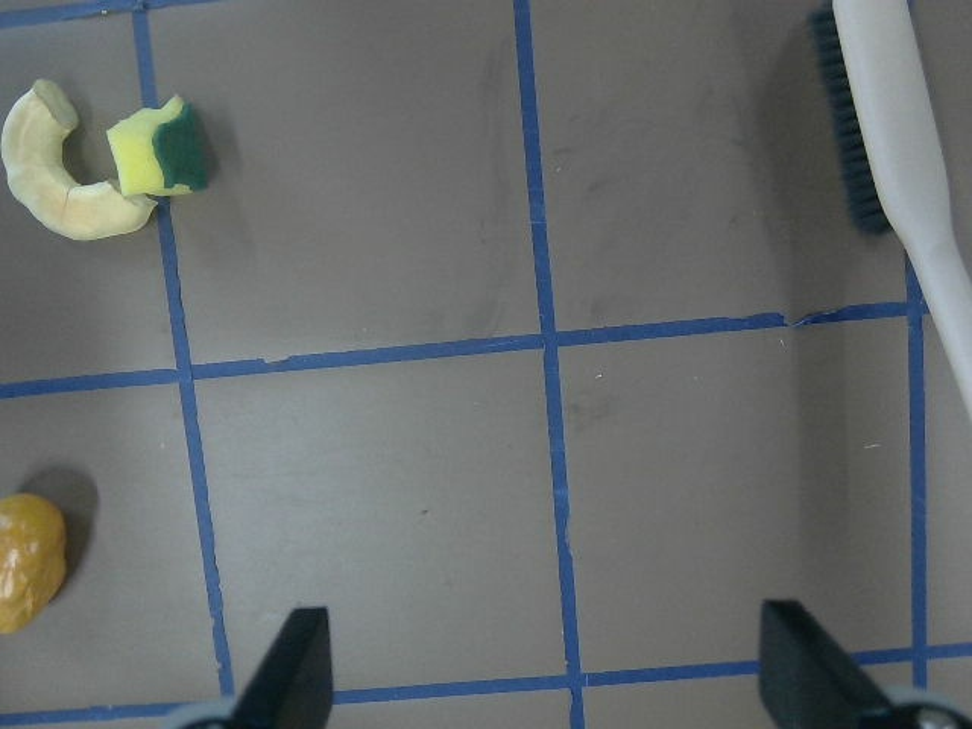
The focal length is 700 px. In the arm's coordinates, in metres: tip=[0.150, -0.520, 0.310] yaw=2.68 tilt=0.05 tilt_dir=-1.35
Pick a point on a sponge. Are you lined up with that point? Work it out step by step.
Sponge: pixel (157, 151)
Spot straight below the gripper: (524, 426)
Offset right in the image ≈ -0.211 m
Offset up in the image ≈ 0.171 m
Image right, in the arm's axes = (cos(yaw), sin(yaw)) = (cos(2.68), sin(2.68)) = (-0.895, 0.445)
Image up, in the arm's axes = (-sin(yaw), cos(yaw)) = (-0.445, -0.895)
Move = offset right * image right + offset up * image up = -0.211 * (-0.895, 0.445) + 0.171 * (-0.445, -0.895) = (0.113, -0.247) m
Goal = tip + move = (0.150, -0.520) + (0.113, -0.247) = (0.263, -0.767) m
Length of the move = sqrt(0.113^2 + (-0.247)^2) = 0.272 m
Lined up (within 0.02 m)? 0.272 >= 0.02, so no
